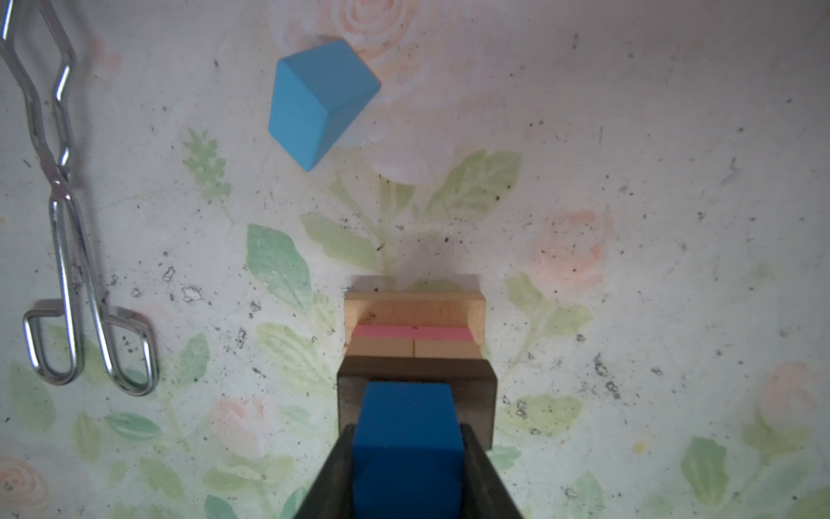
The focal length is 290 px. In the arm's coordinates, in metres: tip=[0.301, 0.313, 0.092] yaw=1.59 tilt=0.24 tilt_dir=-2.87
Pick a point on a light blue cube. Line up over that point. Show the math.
Light blue cube: pixel (327, 83)
Spot straight below the gripper: (403, 441)
Error right in the picture ≈ -0.036 m
Error up in the picture ≈ 0.117 m
Picture right, in the arm's axes = (cos(yaw), sin(yaw)) = (cos(1.59), sin(1.59)) = (-0.019, 1.000)
Picture up, in the arm's axes = (-sin(yaw), cos(yaw)) = (-1.000, -0.019)
Move = error right × picture right + error up × picture up = -0.036 × (-0.019, 1.000) + 0.117 × (-1.000, -0.019) = (-0.116, -0.038) m
New position = tip + move = (0.301, 0.313) + (-0.116, -0.038) = (0.185, 0.275) m
Length of the move = √((-0.116)² + (-0.038)²) = 0.122 m
Lined up before the move (within 0.02 m)? 0.122 ≥ 0.02, so no
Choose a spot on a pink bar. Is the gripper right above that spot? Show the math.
Pink bar: pixel (364, 330)
Spot straight below the gripper: (403, 441)
Error right in the picture ≈ -0.023 m
Error up in the picture ≈ 0.011 m
Picture right, in the arm's axes = (cos(yaw), sin(yaw)) = (cos(1.59), sin(1.59)) = (-0.019, 1.000)
Picture up, in the arm's axes = (-sin(yaw), cos(yaw)) = (-1.000, -0.019)
Move = error right × picture right + error up × picture up = -0.023 × (-0.019, 1.000) + 0.011 × (-1.000, -0.019) = (-0.011, -0.023) m
New position = tip + move = (0.301, 0.313) + (-0.011, -0.023) = (0.290, 0.290) m
Length of the move = √((-0.011)² + (-0.023)²) = 0.025 m
Lined up (within 0.02 m)? 0.025 ≥ 0.02, so no
